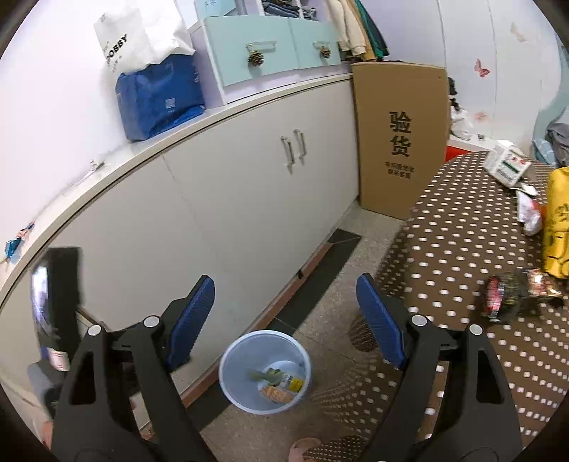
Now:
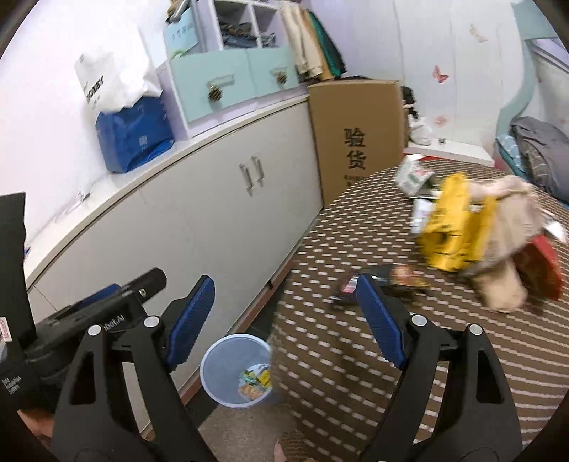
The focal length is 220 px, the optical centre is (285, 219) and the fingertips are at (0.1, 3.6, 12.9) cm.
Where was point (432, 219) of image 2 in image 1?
[559, 215]
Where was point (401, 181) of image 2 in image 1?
[493, 168]
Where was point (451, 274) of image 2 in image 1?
[560, 281]
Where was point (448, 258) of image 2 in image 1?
[557, 263]
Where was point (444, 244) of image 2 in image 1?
[552, 246]
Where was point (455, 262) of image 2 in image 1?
[562, 268]
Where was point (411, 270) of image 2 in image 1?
[543, 277]
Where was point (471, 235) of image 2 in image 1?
out of view
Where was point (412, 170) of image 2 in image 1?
[506, 157]
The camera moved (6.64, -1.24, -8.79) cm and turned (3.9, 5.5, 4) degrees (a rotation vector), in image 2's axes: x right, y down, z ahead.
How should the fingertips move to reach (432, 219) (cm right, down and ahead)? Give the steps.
In image 1: (559, 215)
Lens distortion: too large to triangulate
Depth by eye ≈ 16.7 cm
Right of the camera ≈ 13.2 cm
Down from the camera ≈ 0.0 cm
Offset = (right, down, depth) − fingertips = (13.2, 0.0, 16.7) − (0.1, 3.6, 12.9) = (13.1, -3.6, 3.8) cm
Is that point where the fingertips would close? no
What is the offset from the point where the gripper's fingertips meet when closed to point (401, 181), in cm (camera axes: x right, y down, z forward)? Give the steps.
In image 1: (493, 168)
Lens distortion: too large to triangulate
Depth by eye ≈ 29.5 cm
Right of the camera ≈ 17.4 cm
Down from the camera ≈ -5.8 cm
Offset = (right, down, depth) − fingertips = (17.4, -5.8, 29.5) − (0.1, 3.6, 12.9) = (17.3, -9.4, 16.6) cm
Is that point where the fingertips would close? no
